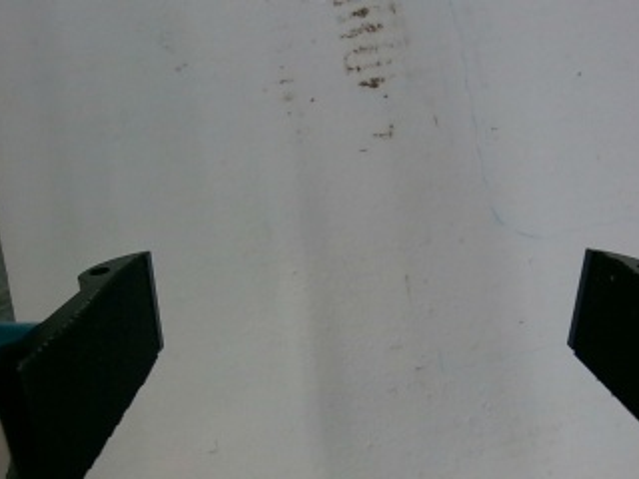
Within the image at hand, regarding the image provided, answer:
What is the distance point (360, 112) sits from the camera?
10.83 inches

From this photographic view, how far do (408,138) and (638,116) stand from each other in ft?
0.526

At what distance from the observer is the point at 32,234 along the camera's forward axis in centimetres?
25.7

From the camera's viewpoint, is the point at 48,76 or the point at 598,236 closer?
the point at 48,76

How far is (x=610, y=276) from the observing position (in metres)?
0.086

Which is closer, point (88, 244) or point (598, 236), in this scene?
point (88, 244)

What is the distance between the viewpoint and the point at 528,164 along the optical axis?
0.285 m

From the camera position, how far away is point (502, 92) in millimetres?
284

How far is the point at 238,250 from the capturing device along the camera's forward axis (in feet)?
0.880

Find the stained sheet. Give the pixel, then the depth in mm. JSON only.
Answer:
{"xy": [364, 180], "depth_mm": 275}

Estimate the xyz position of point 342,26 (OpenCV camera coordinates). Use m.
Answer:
(0.015, -0.135, 0.274)

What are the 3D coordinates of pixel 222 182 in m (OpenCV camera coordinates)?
(-0.060, -0.035, 0.267)

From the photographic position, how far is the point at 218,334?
26.7 cm

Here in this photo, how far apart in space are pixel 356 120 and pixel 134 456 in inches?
9.76

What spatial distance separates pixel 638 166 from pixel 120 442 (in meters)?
0.379

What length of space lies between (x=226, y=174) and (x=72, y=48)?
11.9 centimetres

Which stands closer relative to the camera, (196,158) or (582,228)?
(196,158)

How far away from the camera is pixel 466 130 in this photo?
0.924 ft
